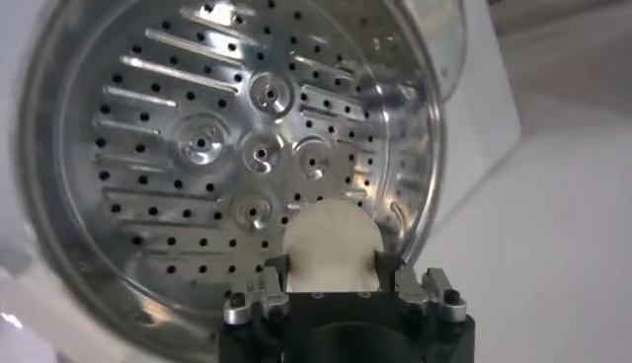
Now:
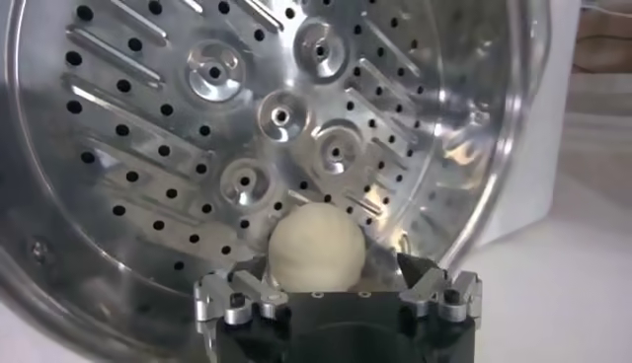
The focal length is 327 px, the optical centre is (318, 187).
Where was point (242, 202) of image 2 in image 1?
[256, 228]
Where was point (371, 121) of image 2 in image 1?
[330, 128]
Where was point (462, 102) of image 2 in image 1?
[394, 85]
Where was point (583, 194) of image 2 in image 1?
[548, 105]
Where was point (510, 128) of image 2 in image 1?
[431, 94]
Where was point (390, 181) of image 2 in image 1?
[364, 166]
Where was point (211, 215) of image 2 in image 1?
[237, 247]
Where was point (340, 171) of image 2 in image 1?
[321, 175]
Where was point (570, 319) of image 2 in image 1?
[566, 217]
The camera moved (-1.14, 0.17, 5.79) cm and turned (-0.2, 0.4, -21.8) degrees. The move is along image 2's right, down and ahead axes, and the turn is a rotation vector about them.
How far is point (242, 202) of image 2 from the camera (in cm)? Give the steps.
Match in image 1: (256, 228)
Lens distortion: small
With the camera's turn undone = (256, 228) rotated by (0.2, -0.4, 21.8) degrees = (243, 201)
Disparity in x = 243 - 242 = 1 px, too small to triangulate
Depth ~ 22.1 cm
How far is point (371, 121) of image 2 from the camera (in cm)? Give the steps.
Match in image 1: (330, 128)
Lens distortion: small
With the camera's turn undone = (330, 128) rotated by (0.2, -0.4, 21.8) degrees = (349, 135)
Disparity in x = 349 - 371 = -22 px
Pixels from centre = 349 - 318 = 31 px
Depth = (focal length * move right - pixels from centre * move ahead) / disparity = (327 * (-1.14) - 31 * 5.79) / (-22) = (-372.78 - 179.49) / (-22) = -552.27 / (-22) = 25.1 cm
